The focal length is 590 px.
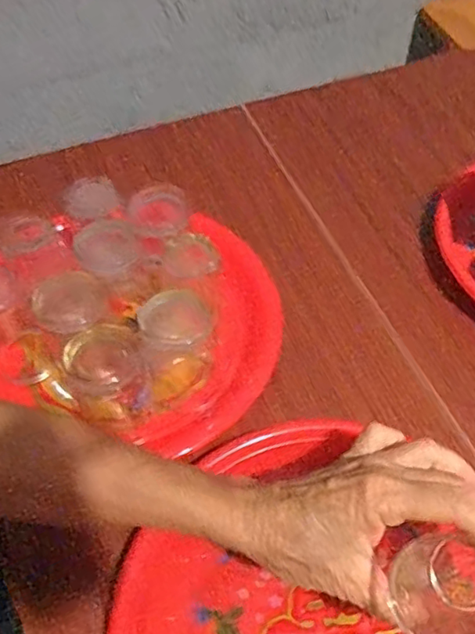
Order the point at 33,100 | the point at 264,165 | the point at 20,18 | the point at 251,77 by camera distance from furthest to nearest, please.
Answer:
the point at 251,77 > the point at 33,100 > the point at 20,18 > the point at 264,165

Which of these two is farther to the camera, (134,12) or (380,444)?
(134,12)

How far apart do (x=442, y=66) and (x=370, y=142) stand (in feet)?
0.38

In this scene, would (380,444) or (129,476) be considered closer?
(129,476)

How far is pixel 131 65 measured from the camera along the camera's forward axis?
32.66 inches

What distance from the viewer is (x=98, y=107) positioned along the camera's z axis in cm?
85.8

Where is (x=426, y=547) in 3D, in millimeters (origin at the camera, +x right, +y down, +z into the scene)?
(109, 134, 324)

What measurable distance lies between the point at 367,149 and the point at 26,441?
59.8 centimetres

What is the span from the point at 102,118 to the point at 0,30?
17.6 centimetres

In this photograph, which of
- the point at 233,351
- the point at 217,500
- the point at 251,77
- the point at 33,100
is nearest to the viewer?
the point at 217,500

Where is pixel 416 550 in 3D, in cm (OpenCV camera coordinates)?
(10.4, 13.5, 32.4)

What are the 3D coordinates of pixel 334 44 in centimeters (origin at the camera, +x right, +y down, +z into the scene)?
(14.6, -39.9, 90.2)

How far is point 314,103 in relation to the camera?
71.1 cm

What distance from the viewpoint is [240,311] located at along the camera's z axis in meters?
0.45

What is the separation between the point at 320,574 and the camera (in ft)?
0.93

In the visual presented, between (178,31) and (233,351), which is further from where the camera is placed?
(178,31)

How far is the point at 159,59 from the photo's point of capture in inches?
32.95

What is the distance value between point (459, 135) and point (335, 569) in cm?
63.7

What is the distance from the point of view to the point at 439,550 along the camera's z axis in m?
0.32

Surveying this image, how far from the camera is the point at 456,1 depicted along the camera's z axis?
2.780 feet

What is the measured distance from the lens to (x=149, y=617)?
0.35 m

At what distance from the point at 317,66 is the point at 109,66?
0.31m

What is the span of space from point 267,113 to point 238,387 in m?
0.38
